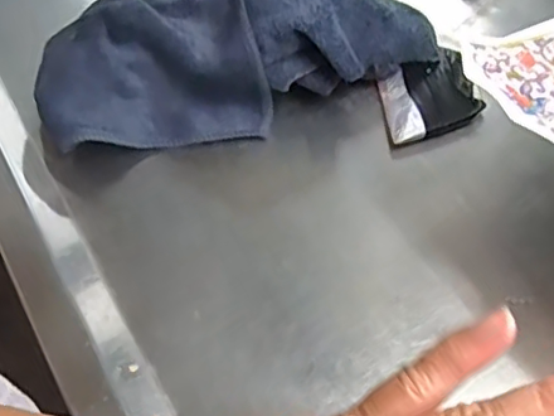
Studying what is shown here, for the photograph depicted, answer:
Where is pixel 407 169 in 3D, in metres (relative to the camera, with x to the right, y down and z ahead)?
(0.077, -0.023, 0.425)

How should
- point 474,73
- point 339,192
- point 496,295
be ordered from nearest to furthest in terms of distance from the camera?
point 474,73
point 496,295
point 339,192

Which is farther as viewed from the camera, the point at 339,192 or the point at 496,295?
the point at 339,192

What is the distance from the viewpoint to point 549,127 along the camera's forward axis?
32.1 centimetres

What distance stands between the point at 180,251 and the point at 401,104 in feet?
0.546

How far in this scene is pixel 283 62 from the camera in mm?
424

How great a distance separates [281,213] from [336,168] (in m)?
0.049

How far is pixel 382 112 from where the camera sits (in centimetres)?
44.6

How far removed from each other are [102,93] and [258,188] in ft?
0.367

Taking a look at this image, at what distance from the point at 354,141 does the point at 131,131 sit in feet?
0.445

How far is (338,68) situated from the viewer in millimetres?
423

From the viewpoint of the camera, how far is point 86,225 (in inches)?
16.33

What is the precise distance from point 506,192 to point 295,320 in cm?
14.8

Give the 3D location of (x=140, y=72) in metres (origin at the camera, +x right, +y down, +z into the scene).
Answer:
(-0.085, -0.084, 0.438)

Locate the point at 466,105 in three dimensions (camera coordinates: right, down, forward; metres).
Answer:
(0.116, -0.063, 0.447)

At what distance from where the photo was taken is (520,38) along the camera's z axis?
0.372 metres

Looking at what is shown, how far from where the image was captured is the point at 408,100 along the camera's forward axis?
0.447m

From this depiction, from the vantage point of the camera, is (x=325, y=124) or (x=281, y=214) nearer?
(x=281, y=214)

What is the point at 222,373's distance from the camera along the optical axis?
34.4cm

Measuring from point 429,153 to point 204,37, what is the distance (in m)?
0.154

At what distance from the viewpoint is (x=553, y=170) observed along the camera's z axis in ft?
1.372

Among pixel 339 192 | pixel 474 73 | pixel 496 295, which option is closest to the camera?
pixel 474 73
